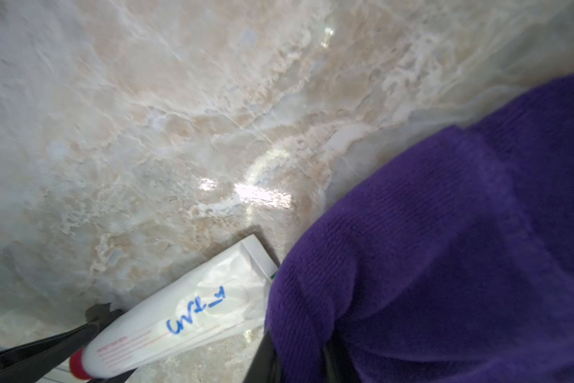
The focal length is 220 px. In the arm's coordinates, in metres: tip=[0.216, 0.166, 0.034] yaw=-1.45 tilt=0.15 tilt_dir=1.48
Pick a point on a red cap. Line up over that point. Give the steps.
Red cap: pixel (78, 371)
Going straight down, the gripper lands at: (317, 278)
Gap right in the picture ~ -0.141 m
Gap up in the picture ~ -0.061 m
Picture right, in the arm's axes = (cos(yaw), sin(yaw)) = (cos(-1.45), sin(-1.45)) = (0.121, -0.993)
Picture up, in the arm's axes = (-sin(yaw), cos(yaw)) = (0.993, 0.121)
Move = gap right * picture right + gap up * picture up = -0.141 * (0.121, -0.993) + (-0.061) * (0.993, 0.121) = (-0.078, 0.133) m
Goal = tip + move = (0.216, 0.166) + (-0.078, 0.133) = (0.138, 0.299) m
Distance to move = sqrt((-0.078)**2 + 0.133**2) = 0.154 m
Lined up before the move (within 0.02 m)? 0.154 >= 0.02, so no
